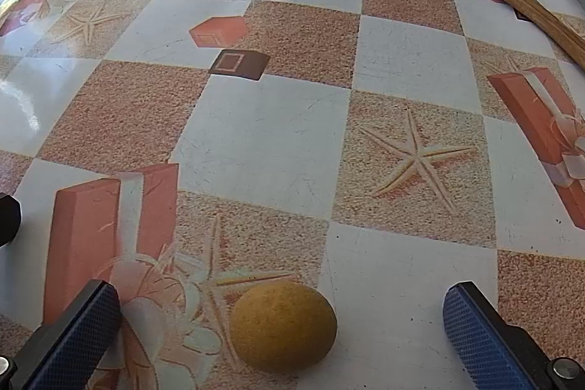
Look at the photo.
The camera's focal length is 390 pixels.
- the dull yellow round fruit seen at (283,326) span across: 0.028 m.
